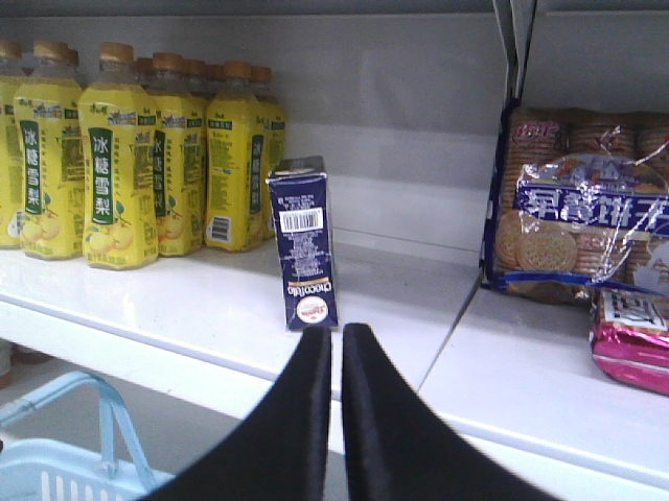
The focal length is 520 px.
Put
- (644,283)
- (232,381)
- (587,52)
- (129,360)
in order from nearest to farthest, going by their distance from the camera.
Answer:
(232,381), (129,360), (644,283), (587,52)

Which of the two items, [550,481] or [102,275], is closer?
[550,481]

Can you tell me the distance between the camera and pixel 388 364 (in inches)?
3.73

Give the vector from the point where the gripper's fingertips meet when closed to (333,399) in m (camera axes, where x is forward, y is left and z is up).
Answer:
(0.183, 0.001, -0.066)

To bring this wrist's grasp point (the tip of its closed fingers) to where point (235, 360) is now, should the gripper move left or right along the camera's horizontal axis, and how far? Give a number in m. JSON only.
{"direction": "left", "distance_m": 0.067}

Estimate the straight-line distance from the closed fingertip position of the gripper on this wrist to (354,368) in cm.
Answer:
2.7

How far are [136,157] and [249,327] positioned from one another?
210 millimetres

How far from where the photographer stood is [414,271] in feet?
1.897

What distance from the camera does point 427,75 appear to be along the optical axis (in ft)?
1.987

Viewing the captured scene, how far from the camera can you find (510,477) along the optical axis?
0.064 meters

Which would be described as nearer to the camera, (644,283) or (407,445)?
(407,445)

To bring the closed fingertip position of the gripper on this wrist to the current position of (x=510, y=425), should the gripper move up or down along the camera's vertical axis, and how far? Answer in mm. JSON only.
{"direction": "down", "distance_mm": 73}

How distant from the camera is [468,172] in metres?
0.601

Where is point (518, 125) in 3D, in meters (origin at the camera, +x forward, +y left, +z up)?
(0.515, -0.183, 0.111)

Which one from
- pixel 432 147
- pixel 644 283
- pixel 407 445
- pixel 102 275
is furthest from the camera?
pixel 432 147

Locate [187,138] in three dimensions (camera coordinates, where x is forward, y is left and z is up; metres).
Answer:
(0.543, 0.154, 0.104)

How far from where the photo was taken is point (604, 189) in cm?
47.1

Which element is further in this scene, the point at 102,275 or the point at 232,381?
the point at 102,275

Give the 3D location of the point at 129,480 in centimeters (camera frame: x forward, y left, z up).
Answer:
(43.3, 17.1, -20.3)

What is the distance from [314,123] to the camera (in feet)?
2.210

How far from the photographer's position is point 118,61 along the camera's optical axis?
1.581 ft

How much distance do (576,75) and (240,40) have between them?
421mm

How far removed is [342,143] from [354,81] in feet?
0.254

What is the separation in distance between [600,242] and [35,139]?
536 mm

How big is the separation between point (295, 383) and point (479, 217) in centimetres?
54.7

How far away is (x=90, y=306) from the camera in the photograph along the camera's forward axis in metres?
0.424

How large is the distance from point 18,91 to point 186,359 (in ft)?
1.102
